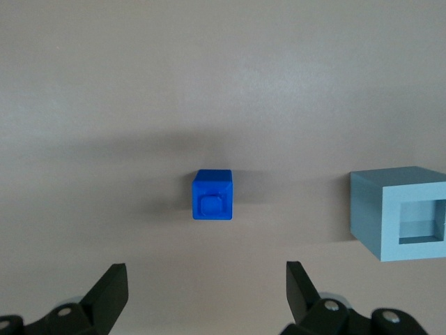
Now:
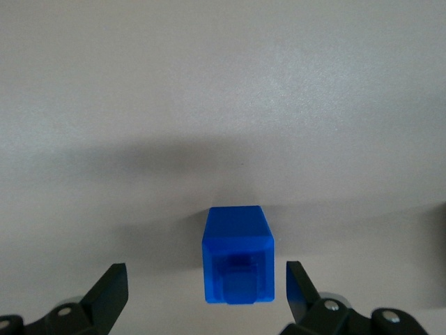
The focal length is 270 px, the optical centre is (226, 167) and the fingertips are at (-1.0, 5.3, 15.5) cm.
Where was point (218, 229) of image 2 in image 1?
[202, 179]
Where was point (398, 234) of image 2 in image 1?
[317, 193]
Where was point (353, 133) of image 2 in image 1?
[291, 126]
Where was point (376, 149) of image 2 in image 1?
[306, 137]
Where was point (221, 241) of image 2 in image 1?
[203, 183]
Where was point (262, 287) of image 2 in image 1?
[224, 210]
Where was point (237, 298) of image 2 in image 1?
[210, 213]
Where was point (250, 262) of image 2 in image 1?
[218, 194]
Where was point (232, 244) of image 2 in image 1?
[209, 185]
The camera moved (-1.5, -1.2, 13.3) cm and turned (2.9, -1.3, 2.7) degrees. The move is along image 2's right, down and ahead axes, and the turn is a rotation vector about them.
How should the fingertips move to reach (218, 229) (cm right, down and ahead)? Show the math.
In image 1: (202, 179)
Lens distortion: small
With the camera's turn undone = (202, 179) rotated by (-2.9, 1.3, -2.7) degrees = (209, 194)
Shift in y = 194 - 229 = -35 px
Pixels from centre = 194 - 167 = 27 px
Depth = (focal length * move down - pixels from centre * move ahead) / shift = (270 * (-1.2) - 27 * 13.3) / (-35) = (-324 - 359.1) / (-35) = -683.1 / (-35) = 19.5 cm
Right of the camera = (x - centre x) * depth / focal length = (218 - 226) * 19.5 / 270 = -0.6 cm
Down from the camera = (y - centre y) * depth / focal length = (229 - 167) * 19.5 / 270 = 4.5 cm
From the fingertips = (right, down, depth) - fingertips = (-0.6, 4.5, 19.5) - (-1.0, 5.3, 15.5) = (0.4, -0.8, 4.0) cm
Is that point where the fingertips would close? no
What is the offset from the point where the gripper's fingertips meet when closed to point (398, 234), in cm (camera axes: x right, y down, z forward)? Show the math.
In image 1: (317, 193)
Lens distortion: small
With the camera's turn undone = (317, 193) rotated by (-2.9, 1.3, -2.7) degrees = (326, 203)
Shift in x = 326 - 398 = -72 px
Pixels from centre = 326 - 226 = 100 px
Depth = (focal length * move right - pixels from centre * move ahead) / shift = (270 * (-1.5) - 100 * 13.3) / (-72) = (-405 - 1330) / (-72) = -1735 / (-72) = 24.1 cm
Right of the camera ≈ 15.6 cm
Down from the camera ≈ 6.1 cm
From the fingertips = (right, down, depth) - fingertips = (15.6, 6.1, 24.1) - (-1.0, 5.3, 15.5) = (16.6, 0.8, 8.6) cm
Is that point where the fingertips would close? no
